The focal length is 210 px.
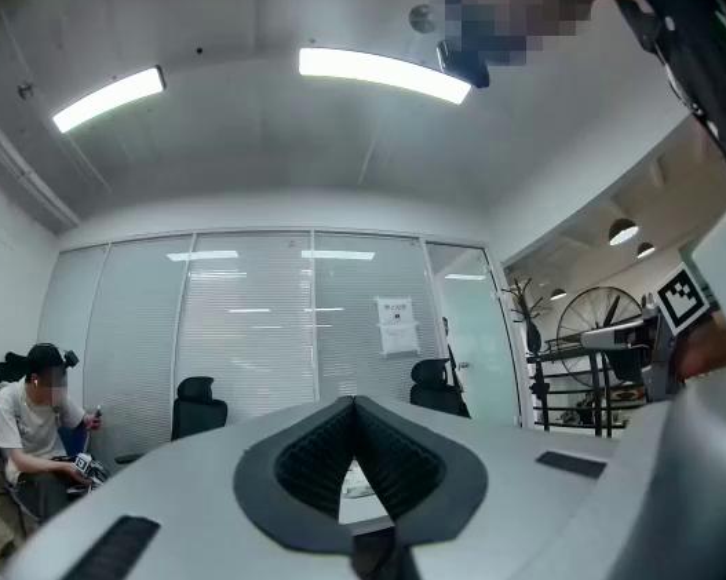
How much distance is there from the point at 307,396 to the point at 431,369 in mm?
850

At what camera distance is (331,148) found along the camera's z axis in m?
2.192

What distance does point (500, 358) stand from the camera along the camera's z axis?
1.828 meters

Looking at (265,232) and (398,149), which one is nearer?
(265,232)

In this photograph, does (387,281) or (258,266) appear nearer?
(258,266)

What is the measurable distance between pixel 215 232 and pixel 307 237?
852 mm

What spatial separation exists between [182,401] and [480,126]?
390.0 cm

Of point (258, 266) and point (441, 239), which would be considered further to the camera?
point (441, 239)

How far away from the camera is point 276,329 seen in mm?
1428

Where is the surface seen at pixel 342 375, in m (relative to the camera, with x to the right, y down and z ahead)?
(-0.146, 0.620, 1.422)

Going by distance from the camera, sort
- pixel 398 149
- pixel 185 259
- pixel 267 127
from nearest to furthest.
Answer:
pixel 185 259, pixel 267 127, pixel 398 149

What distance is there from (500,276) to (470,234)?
1.939 feet

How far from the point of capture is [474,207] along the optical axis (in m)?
2.484

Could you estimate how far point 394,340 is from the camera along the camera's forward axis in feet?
5.271

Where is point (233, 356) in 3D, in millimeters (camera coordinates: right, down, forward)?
(-923, 474, 1284)

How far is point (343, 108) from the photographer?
1799mm

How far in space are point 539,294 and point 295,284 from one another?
258.7cm

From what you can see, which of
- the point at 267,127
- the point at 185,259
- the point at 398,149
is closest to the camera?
the point at 185,259

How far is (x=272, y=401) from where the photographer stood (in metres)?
1.240

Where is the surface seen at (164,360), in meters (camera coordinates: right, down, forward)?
(-1.478, 0.524, 1.122)

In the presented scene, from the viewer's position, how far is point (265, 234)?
1.693 m

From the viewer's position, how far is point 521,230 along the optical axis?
199.1cm

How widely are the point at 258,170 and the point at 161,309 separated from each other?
1704 millimetres
